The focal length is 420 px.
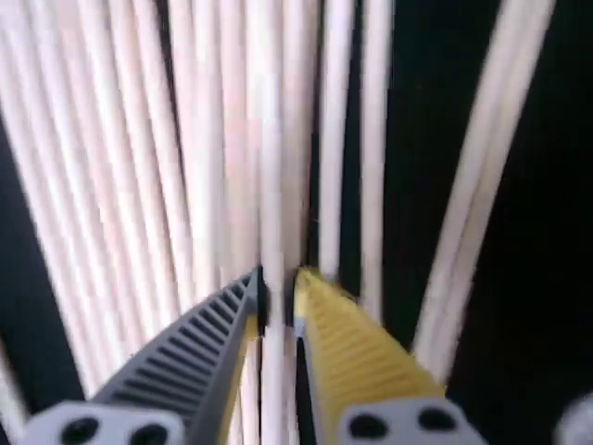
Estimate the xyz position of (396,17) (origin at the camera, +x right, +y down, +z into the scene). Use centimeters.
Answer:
(2.8, -5.1, 10.8)

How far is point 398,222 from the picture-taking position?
0.444 feet

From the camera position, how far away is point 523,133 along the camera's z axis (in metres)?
0.120

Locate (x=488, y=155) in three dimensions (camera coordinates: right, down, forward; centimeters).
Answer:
(5.9, -1.8, 12.4)

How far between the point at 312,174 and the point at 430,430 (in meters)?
0.073

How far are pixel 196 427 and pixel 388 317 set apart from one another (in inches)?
3.69

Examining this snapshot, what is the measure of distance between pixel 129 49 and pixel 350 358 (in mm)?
98

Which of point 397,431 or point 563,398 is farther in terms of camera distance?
point 563,398

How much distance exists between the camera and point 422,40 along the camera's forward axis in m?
0.111

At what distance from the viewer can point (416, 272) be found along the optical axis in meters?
0.143

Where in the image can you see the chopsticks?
(185, 140)

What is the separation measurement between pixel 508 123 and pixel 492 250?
0.041 metres

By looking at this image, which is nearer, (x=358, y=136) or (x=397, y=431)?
(x=397, y=431)

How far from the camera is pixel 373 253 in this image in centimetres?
14.0

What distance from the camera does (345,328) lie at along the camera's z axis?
10.3 cm

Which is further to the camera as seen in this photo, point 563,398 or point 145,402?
point 563,398

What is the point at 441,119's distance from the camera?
120mm

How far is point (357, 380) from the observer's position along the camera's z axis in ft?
0.283
